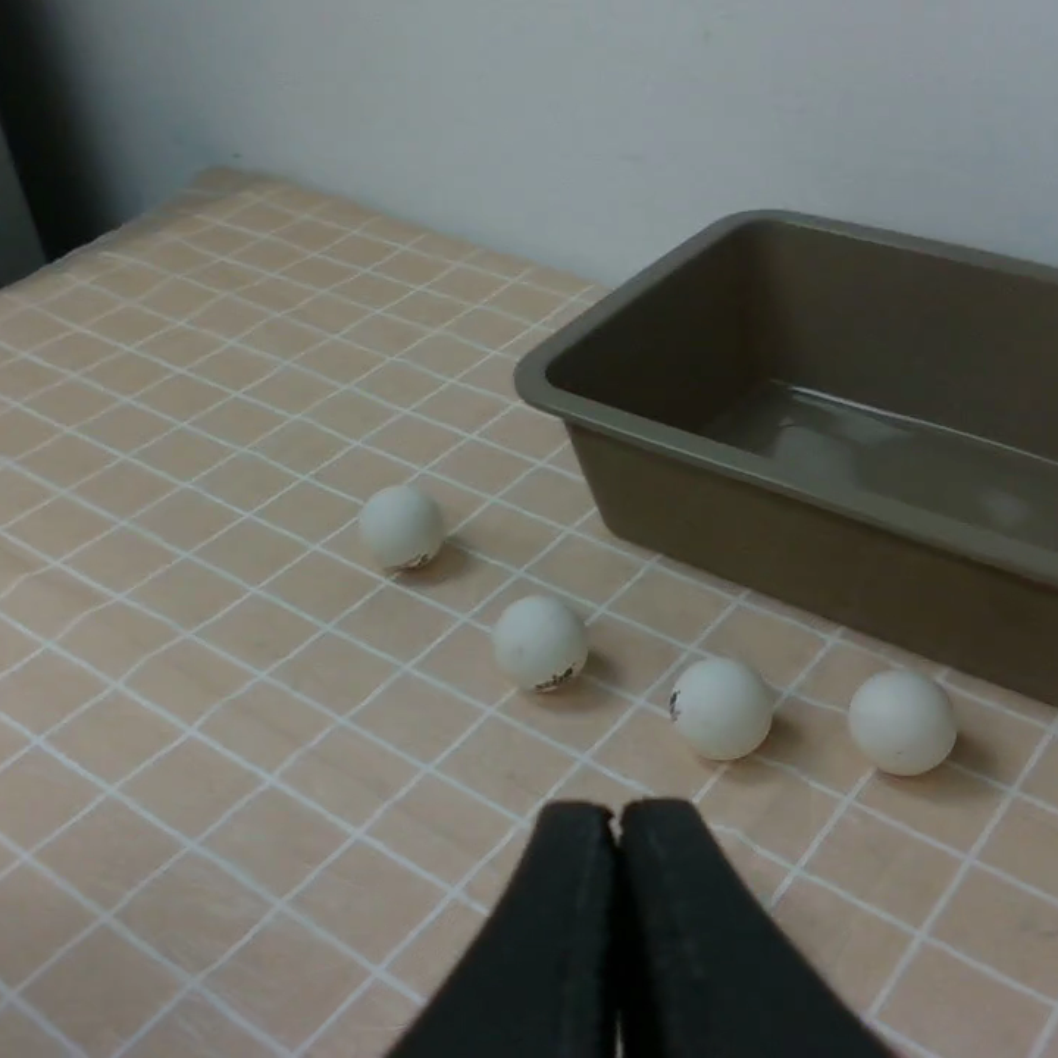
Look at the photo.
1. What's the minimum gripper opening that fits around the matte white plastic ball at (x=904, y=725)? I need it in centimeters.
About 4.0 cm
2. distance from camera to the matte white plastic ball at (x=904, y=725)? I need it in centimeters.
About 49.2 cm
